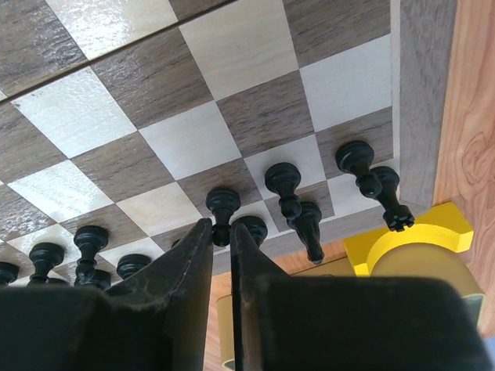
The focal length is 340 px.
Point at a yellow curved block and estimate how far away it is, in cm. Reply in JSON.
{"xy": [441, 228], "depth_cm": 21.4}
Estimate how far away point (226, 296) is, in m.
0.281
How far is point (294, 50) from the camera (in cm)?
10.8
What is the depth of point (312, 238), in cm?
15.4
